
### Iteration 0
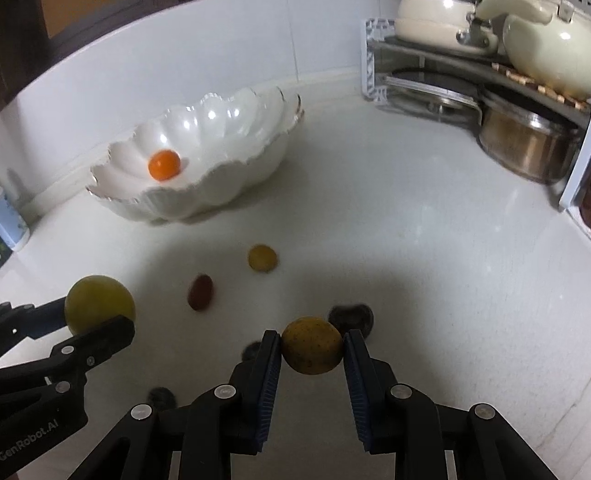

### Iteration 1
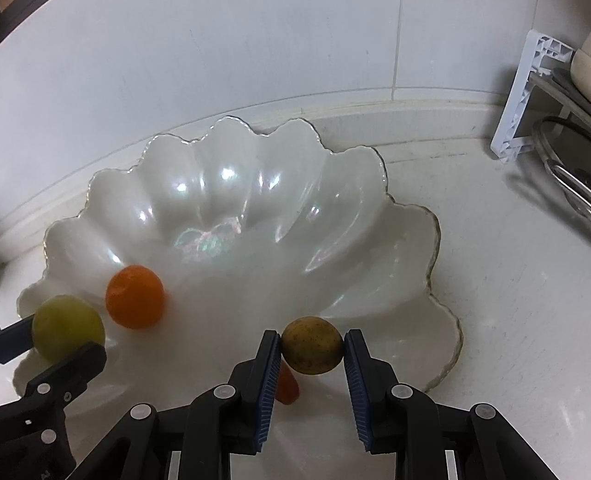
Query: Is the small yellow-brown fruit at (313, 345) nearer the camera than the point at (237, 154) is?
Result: yep
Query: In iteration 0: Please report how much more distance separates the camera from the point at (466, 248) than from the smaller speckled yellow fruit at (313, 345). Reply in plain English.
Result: Relative to the smaller speckled yellow fruit at (313, 345), the point at (466, 248) is further back by 11.1cm.
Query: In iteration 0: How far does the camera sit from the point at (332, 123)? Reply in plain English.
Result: Along the camera's viewing axis, the point at (332, 123) is 42.6cm out.
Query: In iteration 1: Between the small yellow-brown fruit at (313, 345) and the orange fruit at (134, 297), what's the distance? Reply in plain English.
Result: Measured point to point, the small yellow-brown fruit at (313, 345) and the orange fruit at (134, 297) are 12.7cm apart.
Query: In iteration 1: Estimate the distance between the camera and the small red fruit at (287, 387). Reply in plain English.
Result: The depth of the small red fruit at (287, 387) is 14.1cm.
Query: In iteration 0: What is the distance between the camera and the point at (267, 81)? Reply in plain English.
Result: Measured from the camera, the point at (267, 81) is 46.3cm away.
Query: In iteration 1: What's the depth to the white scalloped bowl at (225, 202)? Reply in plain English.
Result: The distance from the camera to the white scalloped bowl at (225, 202) is 22.8cm.
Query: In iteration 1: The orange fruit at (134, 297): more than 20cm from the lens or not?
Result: nope
